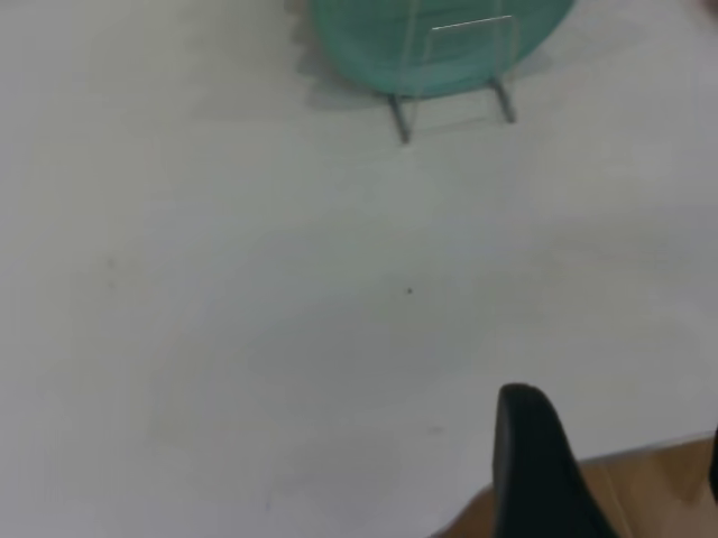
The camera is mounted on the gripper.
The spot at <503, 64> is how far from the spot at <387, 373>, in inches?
10.3 inches
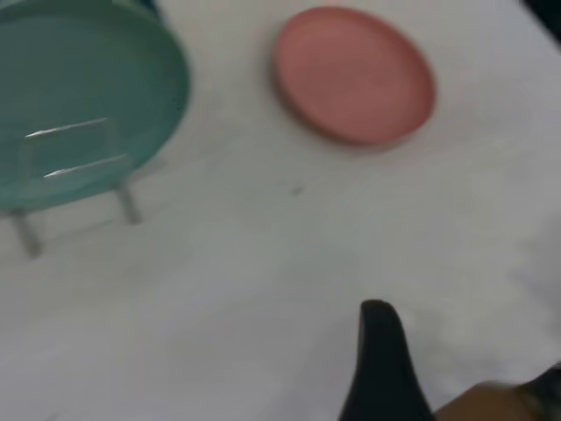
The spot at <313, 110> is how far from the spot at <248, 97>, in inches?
2.9 inches
